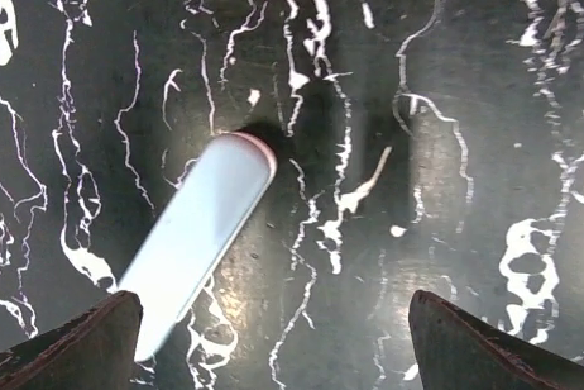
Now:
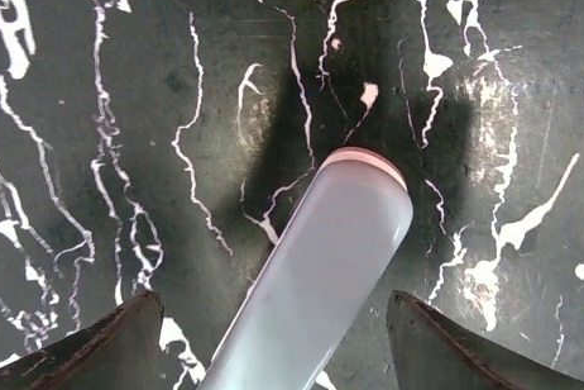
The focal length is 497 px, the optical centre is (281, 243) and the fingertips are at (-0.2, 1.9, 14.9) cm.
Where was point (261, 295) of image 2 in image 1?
[163, 220]
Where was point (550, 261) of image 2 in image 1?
[375, 222]
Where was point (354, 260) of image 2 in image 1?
[227, 199]
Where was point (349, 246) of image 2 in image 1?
[224, 189]
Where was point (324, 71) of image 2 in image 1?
[224, 78]
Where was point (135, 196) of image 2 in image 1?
[83, 160]
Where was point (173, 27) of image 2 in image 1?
[122, 39]
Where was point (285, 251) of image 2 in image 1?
[181, 192]
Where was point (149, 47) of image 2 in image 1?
[103, 51]
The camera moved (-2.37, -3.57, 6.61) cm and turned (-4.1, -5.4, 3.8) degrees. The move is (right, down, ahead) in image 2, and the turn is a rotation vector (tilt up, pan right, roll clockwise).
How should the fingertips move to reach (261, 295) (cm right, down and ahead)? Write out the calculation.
Match in image 1: (163, 220)
Lens distortion: small
Without the rotation = (163, 220) rotated by (4.1, 5.4, -3.8) degrees = (209, 191)
Shift in y = 191 − 295 = -104 px
Pixels from centre = 191 − 243 = -52 px
Depth = (focal length × move down − pixels from centre × move ahead) / shift = (497 × (-3.57) − (-52) × 6.61) / (-104) = (-1774.29 − (-343.72)) / (-104) = -1430.57 / (-104) = 13.8 cm
Right of the camera = (x − centre x) × depth / focal length = (261 − 281) × 13.8 / 497 = -0.6 cm
Down from the camera = (y − centre y) × depth / focal length = (295 − 243) × 13.8 / 497 = 1.4 cm
Offset = (right, down, depth) − fingertips = (-0.6, 1.4, 13.8) − (-0.2, 1.9, 14.9) = (-0.4, -0.5, -1.1) cm
Between the fingers? maybe
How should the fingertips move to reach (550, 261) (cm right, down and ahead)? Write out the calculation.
Match in image 1: (375, 222)
Lens distortion: small
Without the rotation = (375, 222) rotated by (4.1, 5.4, -3.8) degrees = (422, 177)
Shift in x = 422 − 550 = -128 px
Pixels from centre = 422 − 281 = 141 px
Depth = (focal length × move right − pixels from centre × move ahead) / shift = (497 × (-2.37) − 141 × 6.61) / (-128) = (-1177.89 − 932.01) / (-128) = -2109.9 / (-128) = 16.5 cm
Right of the camera = (x − centre x) × depth / focal length = (550 − 281) × 16.5 / 497 = 8.9 cm
Down from the camera = (y − centre y) × depth / focal length = (261 − 243) × 16.5 / 497 = 0.6 cm
Offset = (right, down, depth) − fingertips = (8.9, 0.6, 16.5) − (-0.2, 1.9, 14.9) = (9.1, -1.3, 1.6) cm
Between the fingers? no
